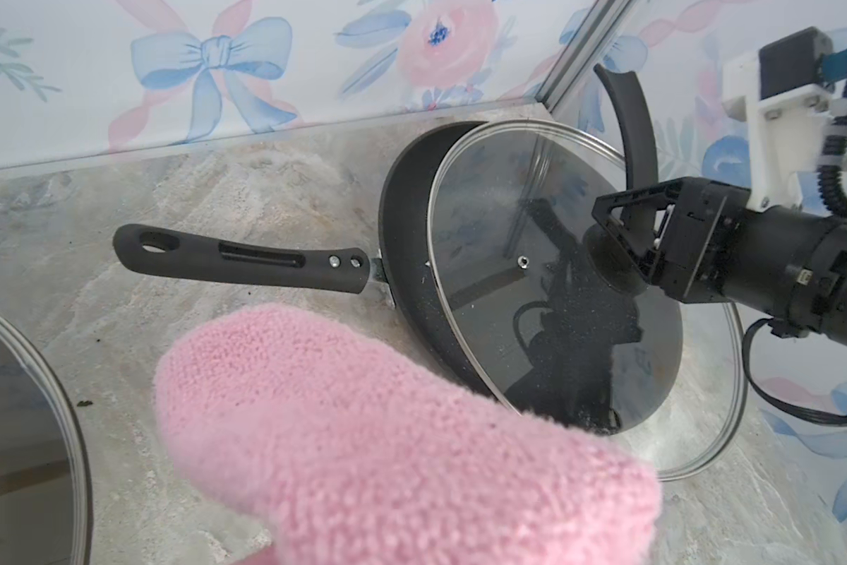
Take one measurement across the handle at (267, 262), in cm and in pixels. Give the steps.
True span ≈ 16.6 cm
Endpoints: (113, 246), (369, 274)
Span in pixels = √((369 - 113)² + (274 - 246)²) = 258 px
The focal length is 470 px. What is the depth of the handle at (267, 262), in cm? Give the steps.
Depth = focal length · true span / span in pixels = 470 · 16.6 / 258 = 30.2 cm
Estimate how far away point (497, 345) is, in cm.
36.1
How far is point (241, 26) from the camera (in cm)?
42.4
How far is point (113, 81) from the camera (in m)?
0.41
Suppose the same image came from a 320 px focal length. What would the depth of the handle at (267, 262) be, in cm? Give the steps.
Depth = focal length · true span / span in pixels = 320 · 16.6 / 258 = 20.6 cm
